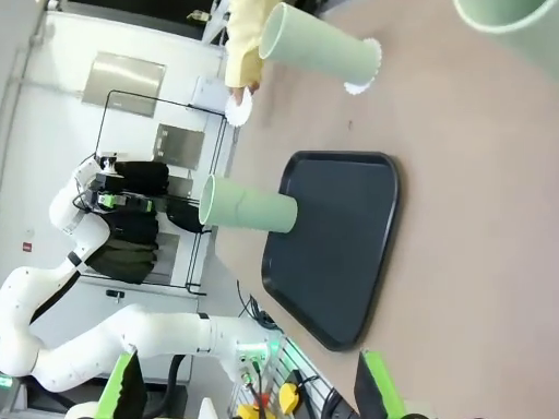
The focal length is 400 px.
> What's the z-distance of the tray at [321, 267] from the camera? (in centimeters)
Depth: 58.1 centimeters.
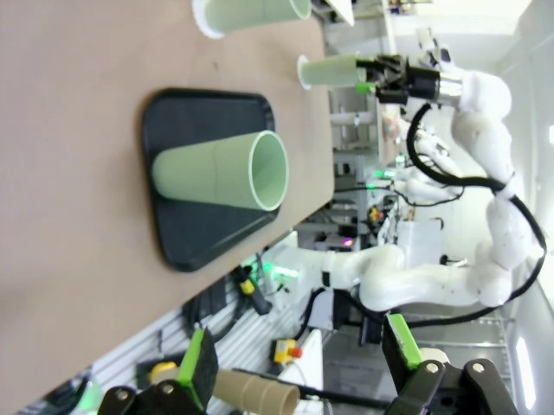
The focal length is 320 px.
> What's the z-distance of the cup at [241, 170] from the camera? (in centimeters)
Depth: 30.6 centimeters.
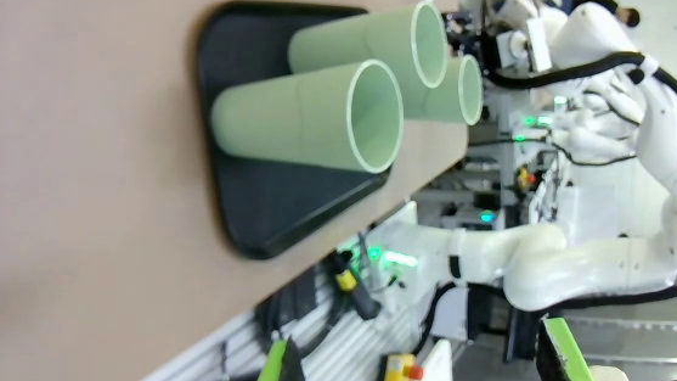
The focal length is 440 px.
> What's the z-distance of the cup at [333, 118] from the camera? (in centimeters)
Depth: 30.7 centimeters.
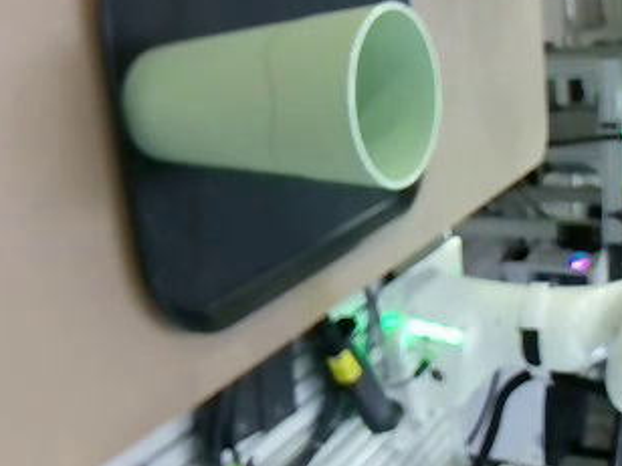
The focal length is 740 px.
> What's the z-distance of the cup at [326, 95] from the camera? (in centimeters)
Depth: 30.8 centimeters.
